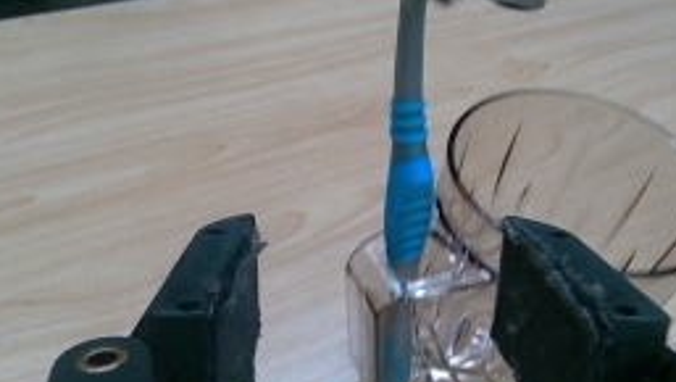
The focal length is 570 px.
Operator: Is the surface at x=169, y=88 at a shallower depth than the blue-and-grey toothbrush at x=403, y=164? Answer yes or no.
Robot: no
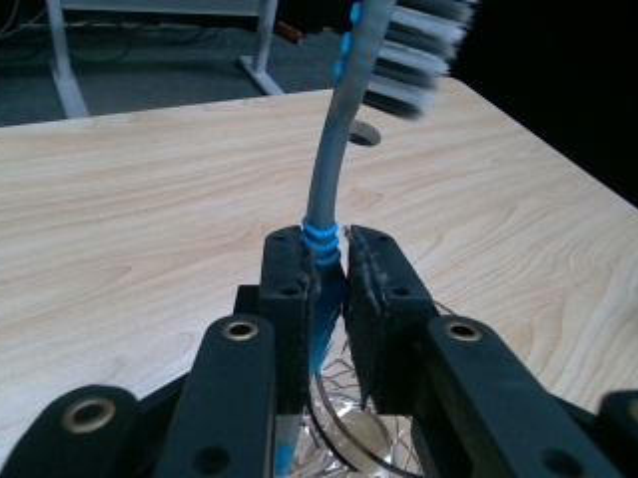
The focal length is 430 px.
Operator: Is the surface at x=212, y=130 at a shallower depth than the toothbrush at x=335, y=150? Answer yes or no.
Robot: no
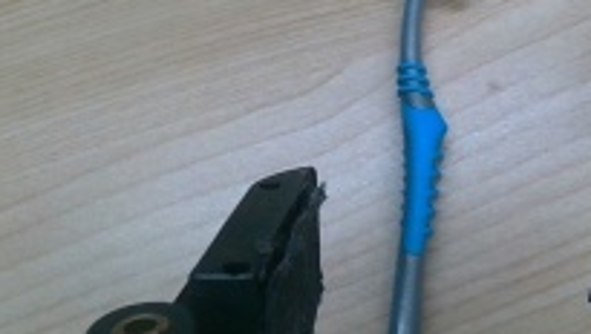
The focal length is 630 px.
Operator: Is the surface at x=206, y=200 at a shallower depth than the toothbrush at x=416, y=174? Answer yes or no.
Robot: no
